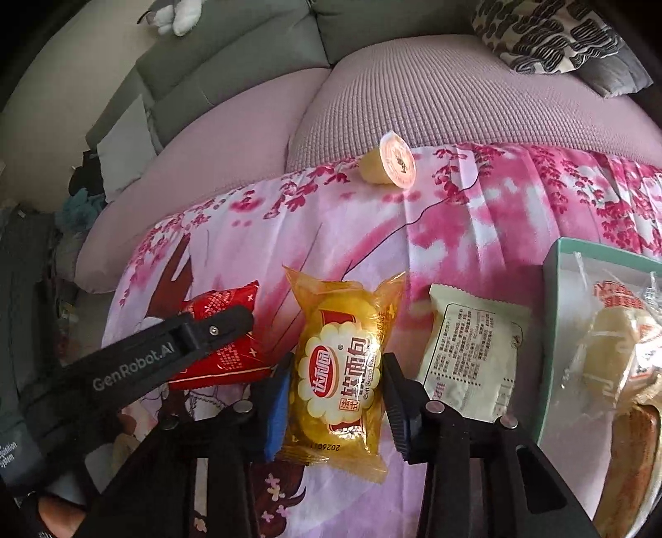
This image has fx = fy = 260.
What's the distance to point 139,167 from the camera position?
~73.7 cm
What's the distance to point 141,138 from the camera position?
~69.0 cm
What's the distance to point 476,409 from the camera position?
~9.6 cm
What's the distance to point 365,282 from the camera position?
~16.6 cm
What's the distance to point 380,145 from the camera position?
~16.3 cm
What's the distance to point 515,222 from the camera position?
~14.0 cm
